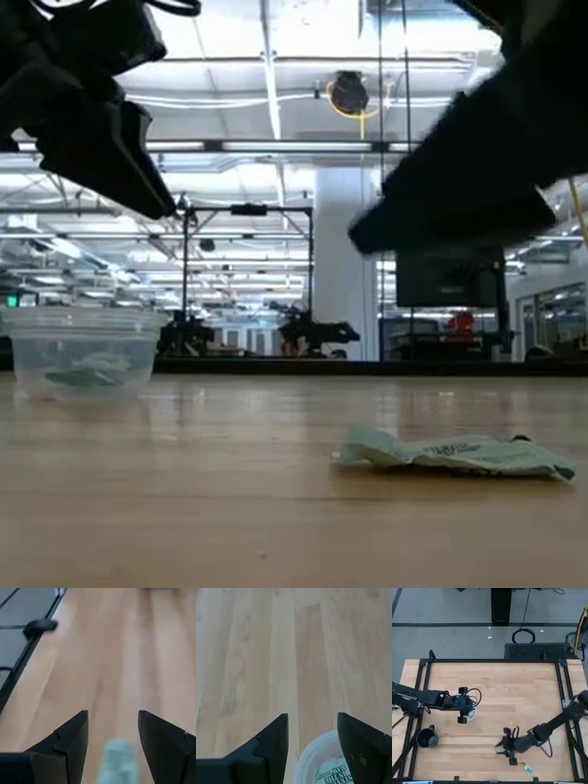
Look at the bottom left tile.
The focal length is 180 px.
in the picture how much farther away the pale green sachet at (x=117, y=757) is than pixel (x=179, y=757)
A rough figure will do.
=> That's about 9 cm.
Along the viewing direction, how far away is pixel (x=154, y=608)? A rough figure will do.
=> About 29 cm.
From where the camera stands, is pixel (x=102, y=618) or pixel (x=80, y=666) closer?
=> Pixel (x=80, y=666) is in front.
